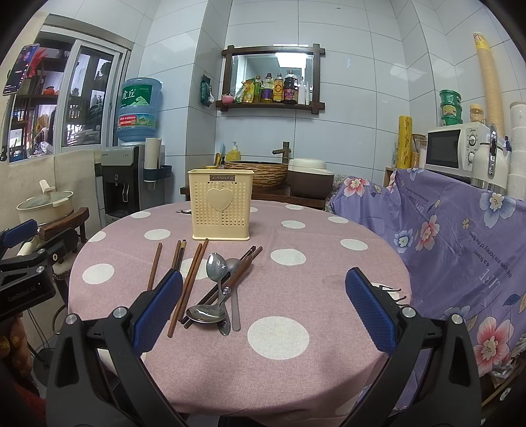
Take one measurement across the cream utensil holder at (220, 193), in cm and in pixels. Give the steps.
Physical size ≈ 12.9 cm
Edges: (191, 204), (250, 205)
Size in pixels = √((250 − 191)² + (205 − 204)²) = 59 px
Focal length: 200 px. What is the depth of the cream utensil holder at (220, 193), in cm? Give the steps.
Depth = focal length × physical size ÷ size in pixels = 200 × 12.9 ÷ 59 = 43.7 cm
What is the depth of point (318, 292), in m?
0.284
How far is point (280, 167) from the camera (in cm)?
104.4
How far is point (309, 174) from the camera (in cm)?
89.4
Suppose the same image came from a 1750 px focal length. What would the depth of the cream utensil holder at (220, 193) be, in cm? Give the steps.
Depth = focal length × physical size ÷ size in pixels = 1750 × 12.9 ÷ 59 = 382.6 cm
